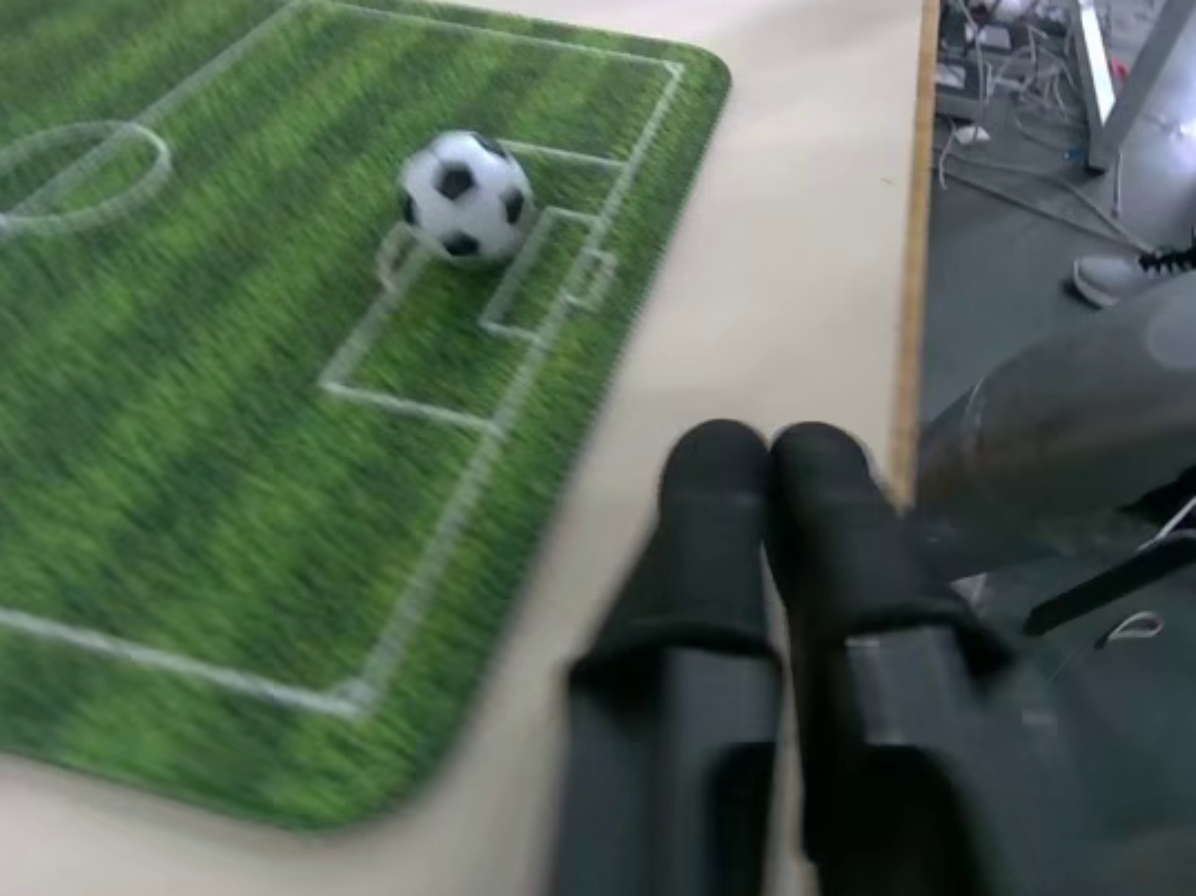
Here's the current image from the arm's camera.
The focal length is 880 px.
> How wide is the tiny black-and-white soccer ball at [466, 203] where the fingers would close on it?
About 2.3 centimeters.
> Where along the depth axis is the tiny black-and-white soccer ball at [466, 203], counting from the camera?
About 15.7 centimeters from the camera.
